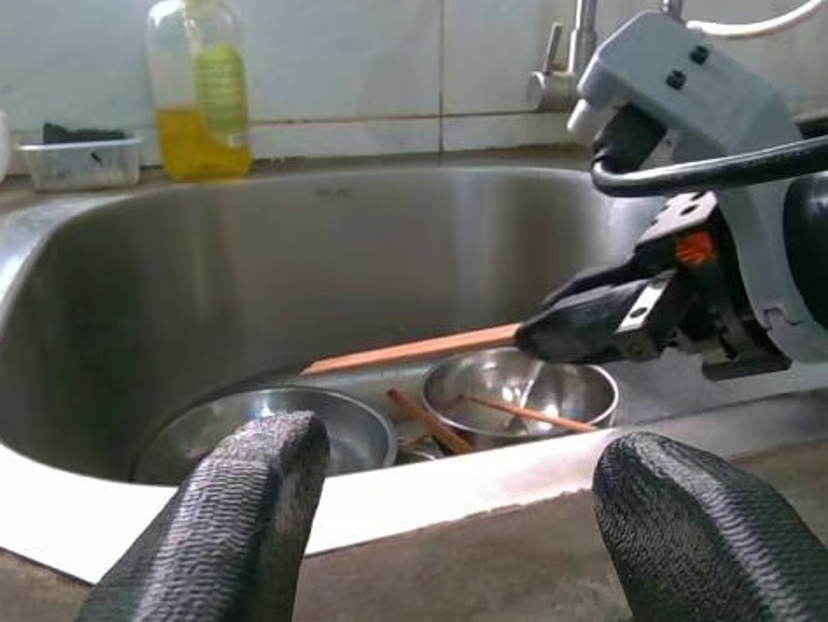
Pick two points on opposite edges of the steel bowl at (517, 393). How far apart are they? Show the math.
Actual span ≈ 14.9 cm
Opposite edges: (428, 407), (613, 379)
Span in the image = √((613 - 428)² + (407 - 379)²) = 187 px
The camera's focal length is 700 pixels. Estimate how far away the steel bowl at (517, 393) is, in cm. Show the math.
Distance = focal length × actual span / span in the image = 700 × 14.9 / 187 = 55.8 cm
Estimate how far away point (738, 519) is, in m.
0.073
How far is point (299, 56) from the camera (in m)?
0.600
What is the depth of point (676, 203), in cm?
23.3
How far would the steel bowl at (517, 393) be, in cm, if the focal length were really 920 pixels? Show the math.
Distance = focal length × actual span / span in the image = 920 × 14.9 / 187 = 73.3 cm
